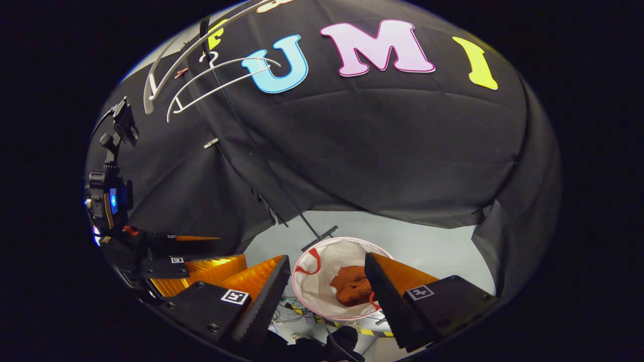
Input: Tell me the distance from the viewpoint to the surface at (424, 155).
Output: 0.582 m
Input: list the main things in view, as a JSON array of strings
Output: ["gripper jaws", "basket", "reddish-brown cloth", "black backdrop", "colored letters", "white hangers", "thin black pole", "fiducial markers"]
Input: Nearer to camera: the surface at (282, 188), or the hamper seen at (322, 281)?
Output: The hamper seen at (322, 281)
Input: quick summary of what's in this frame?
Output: A fisheye view from a gripper camera shows orange-and-black jaws over a white basket with reddish-brown cloth in it, in front of a black backdrop with colorful letters and hangers.
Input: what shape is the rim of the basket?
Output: The basket's rim is round.
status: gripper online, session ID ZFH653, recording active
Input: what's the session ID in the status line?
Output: The session ID is ZFH653.
